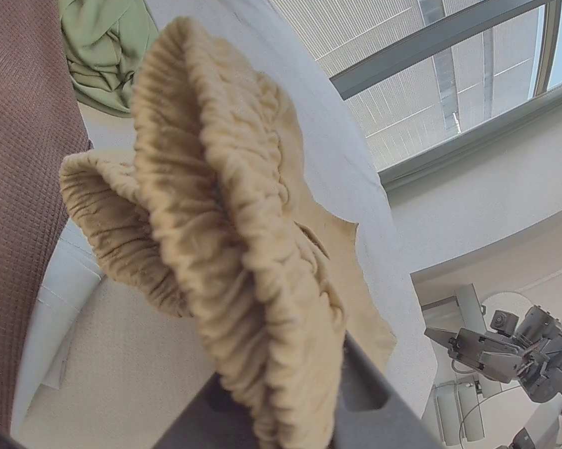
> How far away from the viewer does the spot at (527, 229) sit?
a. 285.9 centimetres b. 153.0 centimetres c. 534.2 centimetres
b. 153.0 centimetres
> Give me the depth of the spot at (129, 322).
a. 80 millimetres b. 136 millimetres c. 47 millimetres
b. 136 millimetres
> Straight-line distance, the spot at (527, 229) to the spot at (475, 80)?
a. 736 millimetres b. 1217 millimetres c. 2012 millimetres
b. 1217 millimetres
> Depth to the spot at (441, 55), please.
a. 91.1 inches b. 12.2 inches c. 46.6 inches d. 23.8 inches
c. 46.6 inches
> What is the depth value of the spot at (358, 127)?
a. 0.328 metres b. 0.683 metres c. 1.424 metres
c. 1.424 metres
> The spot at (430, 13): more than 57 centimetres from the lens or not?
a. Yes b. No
a. Yes
